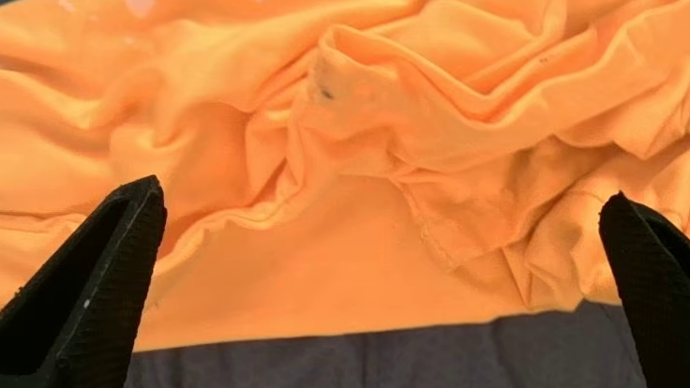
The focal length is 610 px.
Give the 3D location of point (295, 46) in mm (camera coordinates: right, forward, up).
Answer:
(-17, 211, 51)

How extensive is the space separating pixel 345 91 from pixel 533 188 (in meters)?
0.095

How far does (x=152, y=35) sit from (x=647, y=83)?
18.4 centimetres

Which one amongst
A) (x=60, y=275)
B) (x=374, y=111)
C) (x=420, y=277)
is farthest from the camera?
(x=420, y=277)

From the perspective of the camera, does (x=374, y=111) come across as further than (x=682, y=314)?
Yes

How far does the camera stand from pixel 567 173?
24.0 cm

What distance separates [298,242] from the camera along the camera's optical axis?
24.5 centimetres

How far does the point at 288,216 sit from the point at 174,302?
68mm

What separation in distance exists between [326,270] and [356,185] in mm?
38

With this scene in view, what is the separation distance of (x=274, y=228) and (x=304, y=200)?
0.028 m

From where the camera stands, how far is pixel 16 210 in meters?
0.242

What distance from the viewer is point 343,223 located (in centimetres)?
24.4

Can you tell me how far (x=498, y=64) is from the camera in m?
0.196

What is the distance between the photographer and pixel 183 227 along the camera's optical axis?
0.223m

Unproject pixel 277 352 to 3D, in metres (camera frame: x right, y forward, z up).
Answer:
(-0.030, 0.263, -0.070)

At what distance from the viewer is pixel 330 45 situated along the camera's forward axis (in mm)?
187

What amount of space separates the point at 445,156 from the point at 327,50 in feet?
0.184

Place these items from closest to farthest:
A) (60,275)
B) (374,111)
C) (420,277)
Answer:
1. (60,275)
2. (374,111)
3. (420,277)

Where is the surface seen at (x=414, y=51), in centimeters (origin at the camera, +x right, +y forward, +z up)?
(2.2, 19.4, 4.5)

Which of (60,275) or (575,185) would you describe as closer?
(60,275)

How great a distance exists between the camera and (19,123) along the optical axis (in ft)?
0.778

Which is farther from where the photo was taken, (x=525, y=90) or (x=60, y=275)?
(x=525, y=90)

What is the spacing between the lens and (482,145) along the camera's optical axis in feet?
0.642
